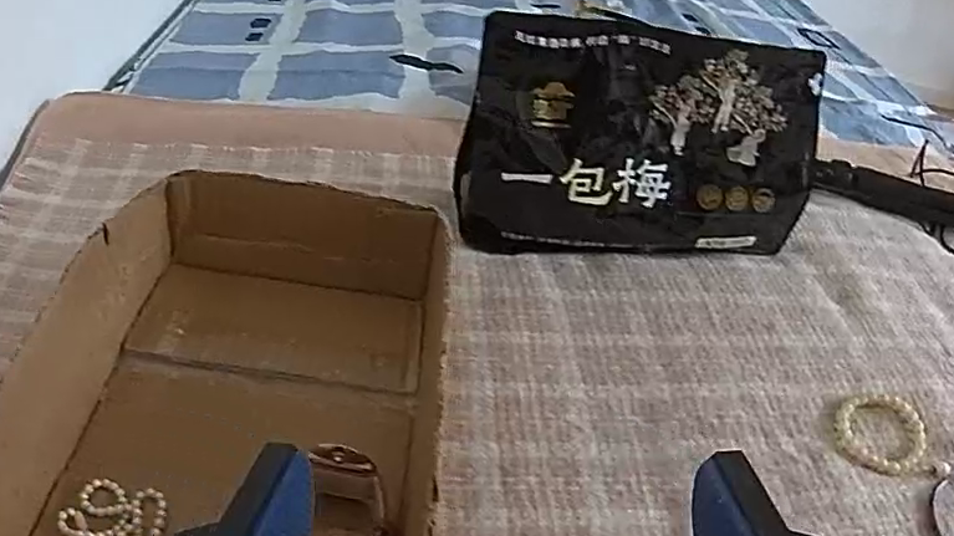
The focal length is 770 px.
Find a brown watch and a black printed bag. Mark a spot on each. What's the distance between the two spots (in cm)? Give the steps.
Brown watch: at (351, 534), depth ~ 29.7 cm
Black printed bag: at (643, 153), depth ~ 47.2 cm
Offset in the image plane ~ 23.5 cm
Depth offset = 47.2 - 29.7 = 17.5 cm
Total distance = sqrt(offset in the image plane**2 + depth offset**2) = sqrt(23.5**2 + 17.5**2) = 29.3 cm
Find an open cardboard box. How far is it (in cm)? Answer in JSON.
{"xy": [81, 290], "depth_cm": 32.2}
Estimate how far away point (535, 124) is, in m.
0.448
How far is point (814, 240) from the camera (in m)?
0.548
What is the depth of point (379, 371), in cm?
37.7
